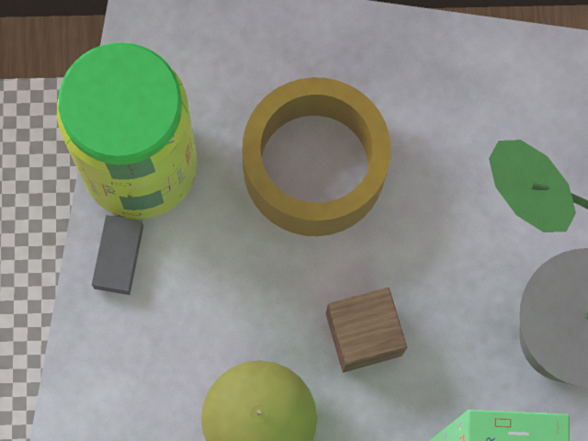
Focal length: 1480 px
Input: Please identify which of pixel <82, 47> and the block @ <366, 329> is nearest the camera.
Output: The block @ <366, 329> is closer.
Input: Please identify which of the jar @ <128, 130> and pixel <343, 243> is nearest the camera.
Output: The jar @ <128, 130> is closer.
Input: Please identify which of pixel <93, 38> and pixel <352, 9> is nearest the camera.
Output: Pixel <352, 9> is closer.
